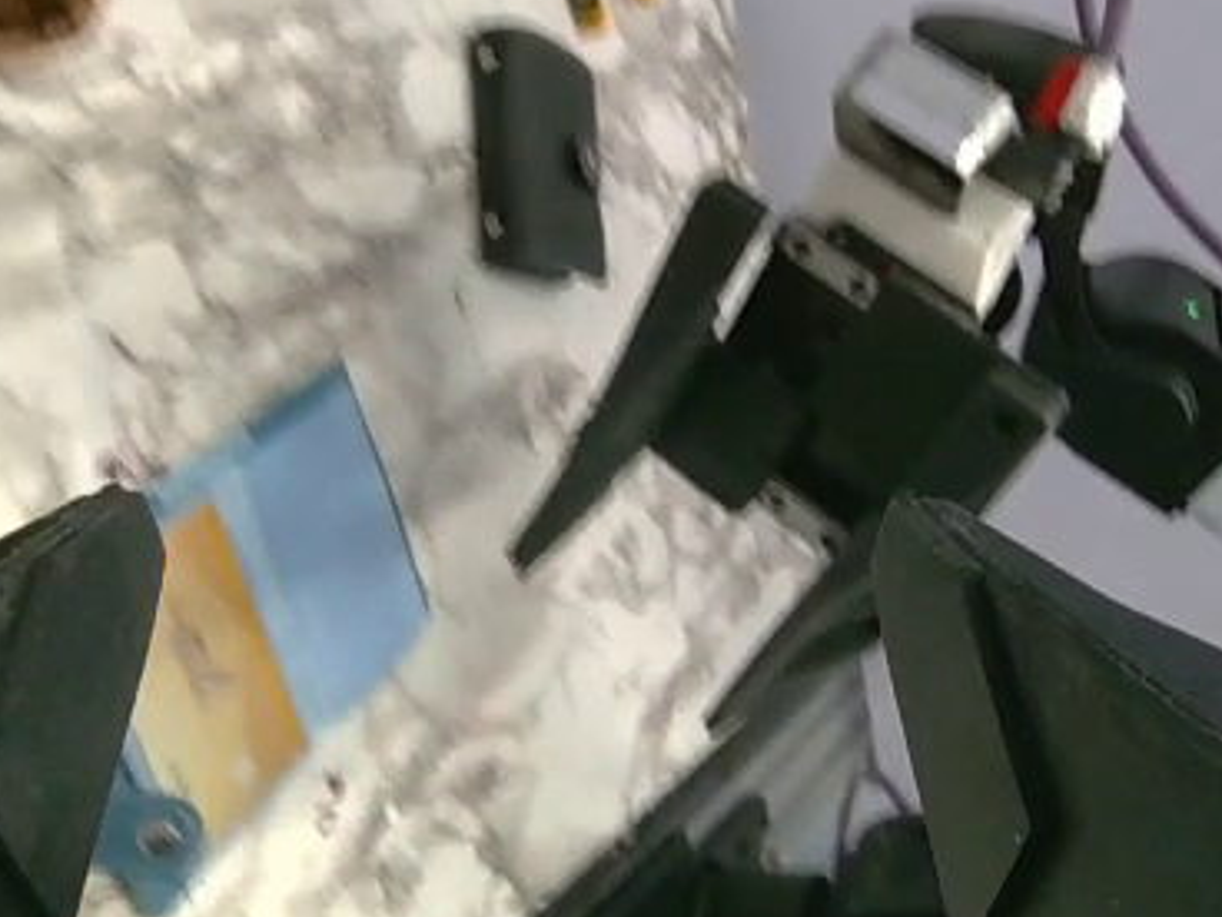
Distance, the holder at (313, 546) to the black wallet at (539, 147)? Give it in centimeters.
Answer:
21.2 centimeters
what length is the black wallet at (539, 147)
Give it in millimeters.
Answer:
110 millimeters
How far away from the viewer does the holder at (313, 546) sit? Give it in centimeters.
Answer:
43.1 centimeters
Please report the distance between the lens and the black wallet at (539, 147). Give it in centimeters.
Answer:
56.0 centimeters
